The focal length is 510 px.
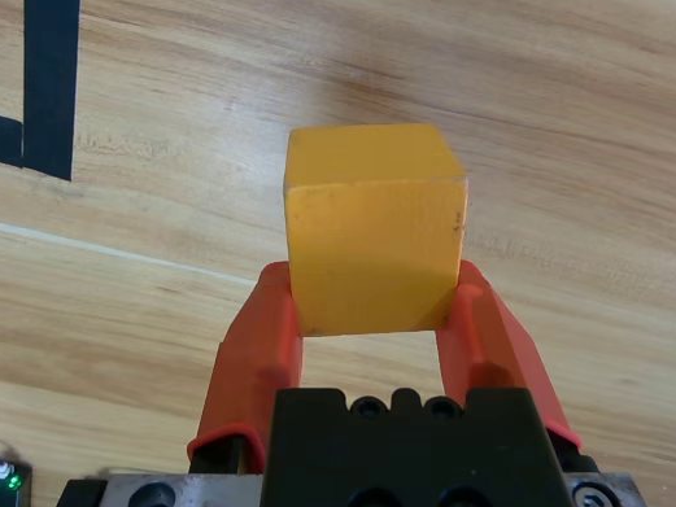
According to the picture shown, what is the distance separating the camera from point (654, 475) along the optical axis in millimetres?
290

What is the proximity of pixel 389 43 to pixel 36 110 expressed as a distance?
0.468 ft

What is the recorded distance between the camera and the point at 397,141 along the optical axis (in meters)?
0.127

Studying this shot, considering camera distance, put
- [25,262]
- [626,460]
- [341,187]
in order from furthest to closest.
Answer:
1. [626,460]
2. [25,262]
3. [341,187]

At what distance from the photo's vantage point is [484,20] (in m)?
0.187

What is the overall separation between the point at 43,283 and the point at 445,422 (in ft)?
0.732

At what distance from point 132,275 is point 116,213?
31mm

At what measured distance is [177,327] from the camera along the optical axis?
0.815 ft

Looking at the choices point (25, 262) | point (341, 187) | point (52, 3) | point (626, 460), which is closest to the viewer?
point (341, 187)

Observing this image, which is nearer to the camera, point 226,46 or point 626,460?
point 226,46

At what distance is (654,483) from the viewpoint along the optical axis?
29.3 centimetres

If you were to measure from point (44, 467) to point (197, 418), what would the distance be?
99 mm

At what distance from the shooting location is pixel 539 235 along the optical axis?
225 mm

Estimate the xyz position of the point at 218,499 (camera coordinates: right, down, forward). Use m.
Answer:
(-0.018, 0.038, 0.078)

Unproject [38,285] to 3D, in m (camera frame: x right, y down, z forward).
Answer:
(-0.140, 0.015, 0.239)

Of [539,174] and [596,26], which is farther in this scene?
[539,174]

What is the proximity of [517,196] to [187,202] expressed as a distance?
0.142 meters

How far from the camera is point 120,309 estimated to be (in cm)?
24.4

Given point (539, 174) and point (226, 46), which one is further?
point (539, 174)

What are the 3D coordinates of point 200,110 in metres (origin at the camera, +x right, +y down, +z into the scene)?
(-0.055, -0.057, 0.203)

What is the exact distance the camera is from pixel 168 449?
284 mm

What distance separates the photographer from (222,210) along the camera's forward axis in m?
0.222

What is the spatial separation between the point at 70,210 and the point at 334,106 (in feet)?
0.404
